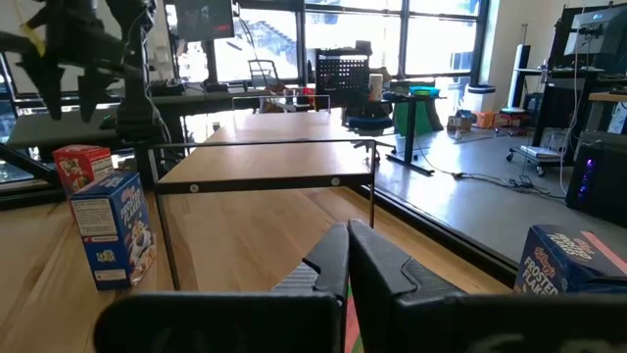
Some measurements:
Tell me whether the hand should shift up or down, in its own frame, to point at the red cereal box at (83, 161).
It's down.
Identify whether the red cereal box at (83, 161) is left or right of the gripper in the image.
Looks like left.
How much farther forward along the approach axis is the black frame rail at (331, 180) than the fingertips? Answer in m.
Still 0.177 m.
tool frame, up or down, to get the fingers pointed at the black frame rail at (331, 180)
Shift down.
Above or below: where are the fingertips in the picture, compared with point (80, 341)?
The fingertips appear above point (80, 341) in the picture.
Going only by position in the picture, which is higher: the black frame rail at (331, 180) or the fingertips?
The black frame rail at (331, 180) is higher in the picture.
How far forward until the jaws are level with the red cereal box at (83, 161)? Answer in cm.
I'd say 29.2 cm.
